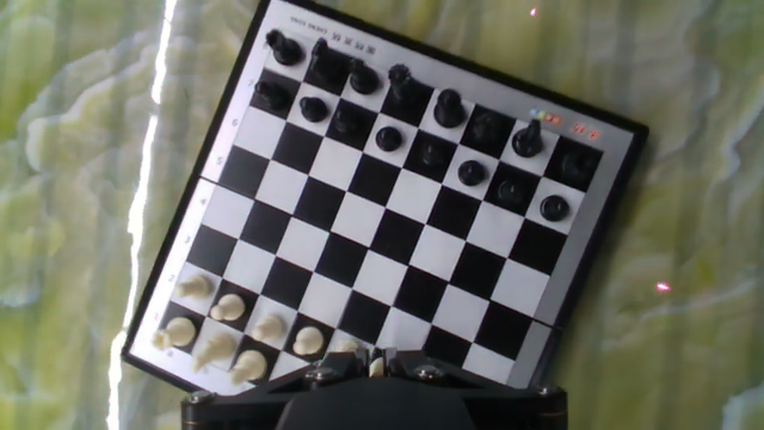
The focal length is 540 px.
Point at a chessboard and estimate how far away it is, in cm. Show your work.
Position in the image: (394, 227)
Endpoints: (195, 169), (566, 319)
Span in pixels = sqrt((566 - 195)^2 + (319 - 169)^2) = 400 px
Real span: about 20.8 cm
Depth = focal length * real span / span in pixels = 540 * 20.8 / 400 = 28.1 cm
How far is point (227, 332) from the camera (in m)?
0.285
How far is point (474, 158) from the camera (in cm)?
27.3
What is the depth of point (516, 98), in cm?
27.1
